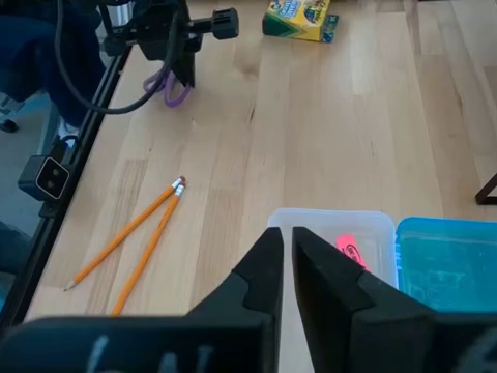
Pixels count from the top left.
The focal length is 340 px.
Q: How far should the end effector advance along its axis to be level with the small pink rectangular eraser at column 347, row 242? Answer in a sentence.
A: The small pink rectangular eraser at column 347, row 242 lies ahead of the gripper tips, along the gripper axis, by 237 millimetres.
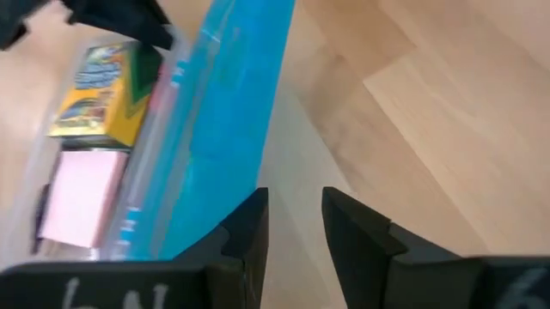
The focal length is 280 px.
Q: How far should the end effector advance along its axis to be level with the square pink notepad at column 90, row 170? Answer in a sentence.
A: The square pink notepad at column 90, row 170 lies ahead of the gripper tips, along the gripper axis, by 107 millimetres.
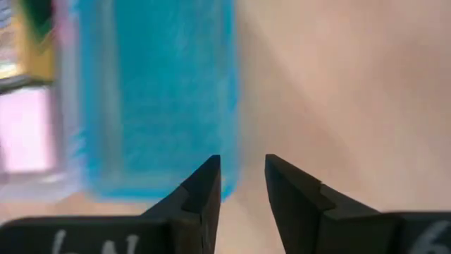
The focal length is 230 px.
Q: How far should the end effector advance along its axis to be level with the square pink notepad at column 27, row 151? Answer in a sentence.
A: The square pink notepad at column 27, row 151 lies ahead of the gripper tips, along the gripper axis, by 99 millimetres.
